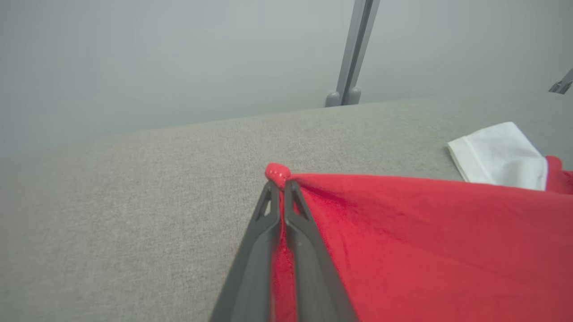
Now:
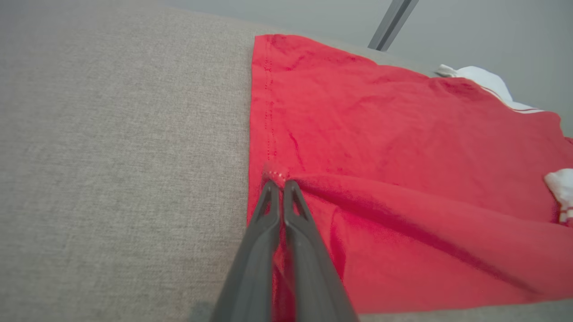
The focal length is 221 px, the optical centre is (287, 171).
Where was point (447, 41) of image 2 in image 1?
[409, 61]
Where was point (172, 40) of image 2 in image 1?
[145, 187]
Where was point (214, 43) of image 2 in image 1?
[187, 173]
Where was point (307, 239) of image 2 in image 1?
on the gripper
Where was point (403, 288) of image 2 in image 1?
out of view
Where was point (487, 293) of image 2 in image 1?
out of view
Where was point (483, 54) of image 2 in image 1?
[447, 60]
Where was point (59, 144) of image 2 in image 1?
out of view
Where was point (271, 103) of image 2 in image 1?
hidden
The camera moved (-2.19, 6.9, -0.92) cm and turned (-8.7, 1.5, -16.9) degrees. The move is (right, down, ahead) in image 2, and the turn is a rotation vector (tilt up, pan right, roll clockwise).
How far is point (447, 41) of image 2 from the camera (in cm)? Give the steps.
Match in image 1: (409, 61)
Lens distortion: too large to triangulate
Depth ≈ 58.6 cm
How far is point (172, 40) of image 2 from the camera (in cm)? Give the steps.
Match in image 1: (145, 187)
Lens distortion: small
Without the rotation = (145, 187) rotated by (8.7, -1.5, 16.9) degrees = (141, 110)
Disparity in y = 110 − 40 = 70 px
Pixels from centre = 110 − 171 = -61 px
Depth = (focal length × move down − pixels from centre × move ahead) ÷ disparity = (221 × 6.9 − (-61) × (-0.92)) ÷ 70 = (1524.9 − 56.12) ÷ 70 = 1468.78 ÷ 70 = 21.0 cm
